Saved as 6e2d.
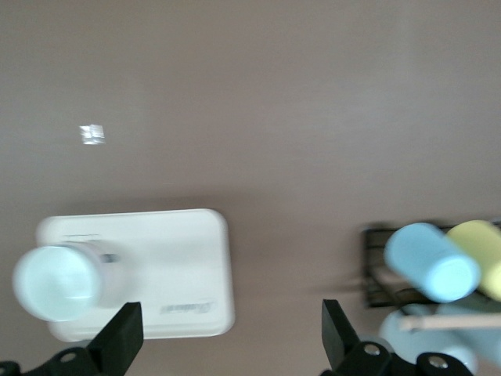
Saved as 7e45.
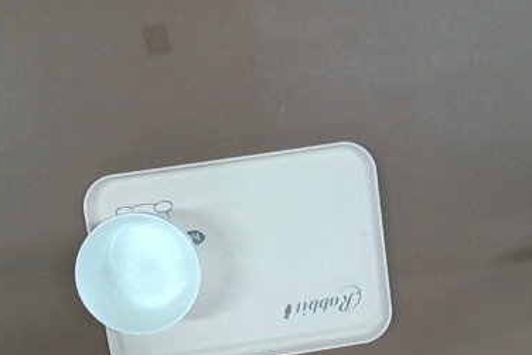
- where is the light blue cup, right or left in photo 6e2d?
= right
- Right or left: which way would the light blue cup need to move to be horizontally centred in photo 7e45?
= right
